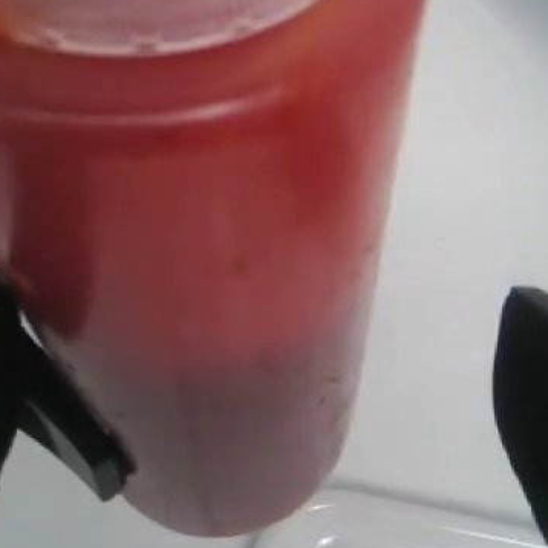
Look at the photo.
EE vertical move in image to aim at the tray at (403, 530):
down
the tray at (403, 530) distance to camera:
29.4 cm
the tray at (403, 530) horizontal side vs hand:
right
